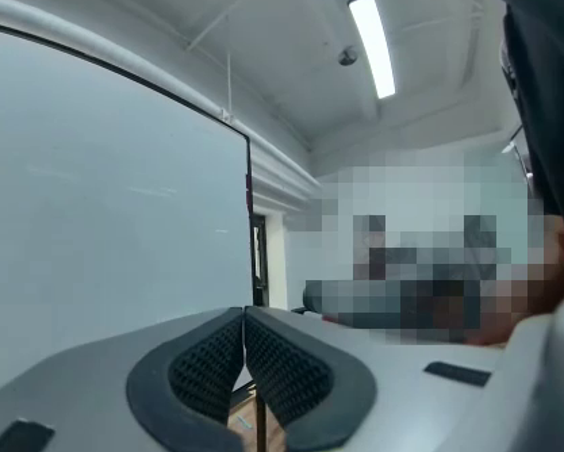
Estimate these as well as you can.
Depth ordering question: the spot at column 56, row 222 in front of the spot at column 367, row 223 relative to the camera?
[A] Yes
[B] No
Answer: A
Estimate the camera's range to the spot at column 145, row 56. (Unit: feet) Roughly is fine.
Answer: 3 feet
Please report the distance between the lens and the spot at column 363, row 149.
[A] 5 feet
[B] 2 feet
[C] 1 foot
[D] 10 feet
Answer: D
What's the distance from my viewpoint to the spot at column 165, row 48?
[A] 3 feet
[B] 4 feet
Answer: B
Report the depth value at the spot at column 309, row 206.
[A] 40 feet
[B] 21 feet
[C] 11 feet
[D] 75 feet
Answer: C
